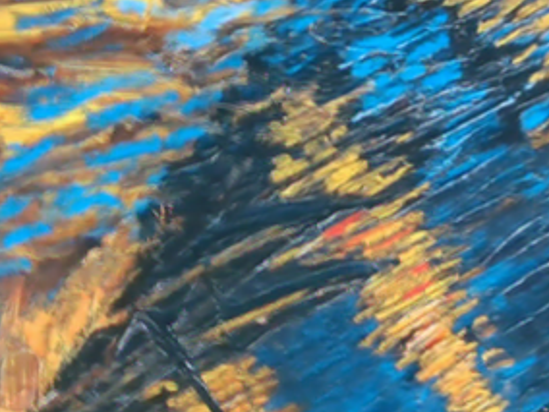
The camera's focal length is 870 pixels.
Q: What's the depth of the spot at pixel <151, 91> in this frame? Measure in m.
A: 0.450 m.
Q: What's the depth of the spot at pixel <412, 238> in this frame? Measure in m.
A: 0.450 m.
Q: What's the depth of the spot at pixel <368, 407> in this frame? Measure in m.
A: 0.449 m.
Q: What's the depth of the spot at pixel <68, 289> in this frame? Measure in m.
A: 0.451 m.
